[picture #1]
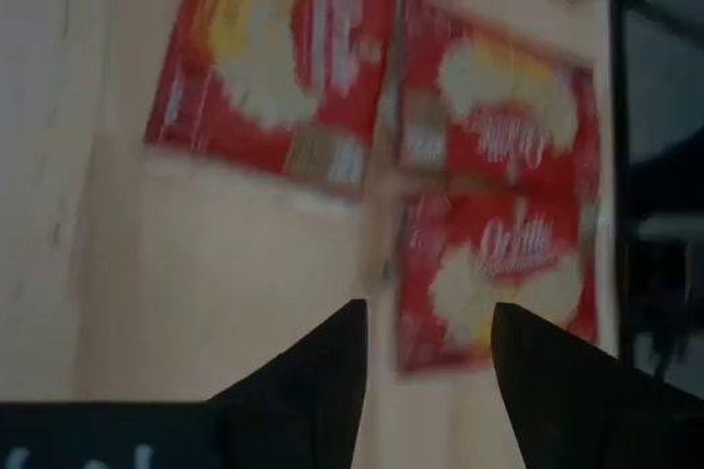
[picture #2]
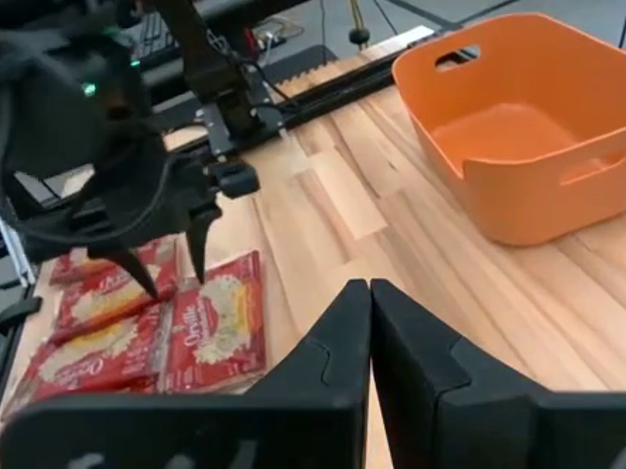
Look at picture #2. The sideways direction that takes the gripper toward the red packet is left.
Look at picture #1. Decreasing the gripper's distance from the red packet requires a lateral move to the right.
